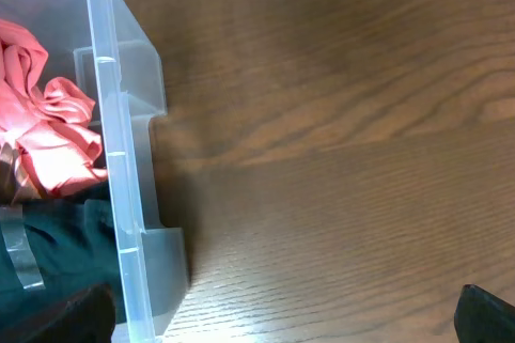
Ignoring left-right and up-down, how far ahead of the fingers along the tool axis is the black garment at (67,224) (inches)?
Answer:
Roughly 5.1 inches.
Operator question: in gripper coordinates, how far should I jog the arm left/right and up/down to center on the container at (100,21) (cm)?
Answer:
Left by 10.2 centimeters, then up by 7.4 centimeters.
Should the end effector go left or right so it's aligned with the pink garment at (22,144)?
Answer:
Left.
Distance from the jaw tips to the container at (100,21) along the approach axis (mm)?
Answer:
Roughly 138 millimeters.
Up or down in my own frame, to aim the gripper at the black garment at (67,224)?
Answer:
Down.
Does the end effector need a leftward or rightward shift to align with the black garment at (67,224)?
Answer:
Left.
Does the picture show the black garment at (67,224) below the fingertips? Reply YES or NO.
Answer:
NO.
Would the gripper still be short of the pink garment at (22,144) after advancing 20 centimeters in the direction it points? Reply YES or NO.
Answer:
NO.
